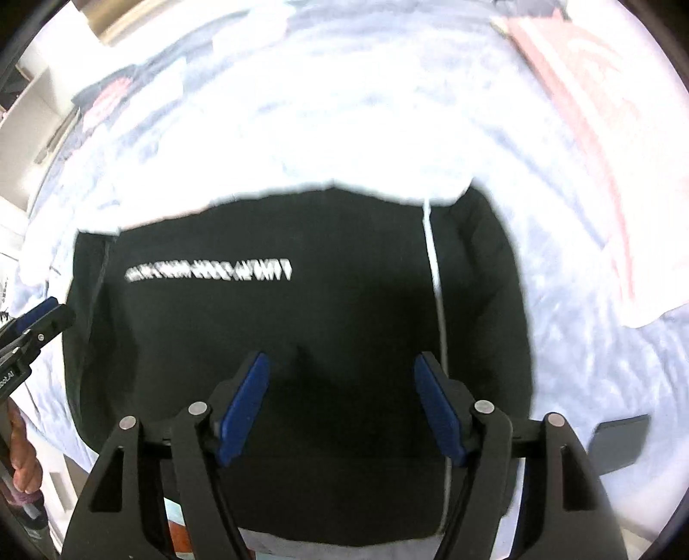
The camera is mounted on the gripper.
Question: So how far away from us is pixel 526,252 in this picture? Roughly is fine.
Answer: Looks like 11 inches.

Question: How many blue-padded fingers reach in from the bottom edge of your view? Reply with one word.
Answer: Two

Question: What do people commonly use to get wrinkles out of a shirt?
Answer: An iron or a steamer

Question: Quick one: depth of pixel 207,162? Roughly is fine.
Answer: Pixel 207,162 sits about 14 inches away.

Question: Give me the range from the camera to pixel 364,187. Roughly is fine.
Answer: I'd estimate 12 inches.

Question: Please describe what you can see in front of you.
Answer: A black piece of cloth with white markings and a thin pale stripe is spread out on a light bluish-white bedsheet or blanket. A pink and white cloth lies at the upper right, and a small dark flat object is at the lower right. My gripper fingers with blue pads reach in from the bottom, and part of a hand and another gripper show at the left edge.

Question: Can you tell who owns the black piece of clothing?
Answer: No, I can't tell who owns it from what I see.

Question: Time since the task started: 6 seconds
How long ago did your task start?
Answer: 6 seconds ago

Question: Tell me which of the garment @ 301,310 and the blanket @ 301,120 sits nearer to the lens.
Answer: The garment is nearer.

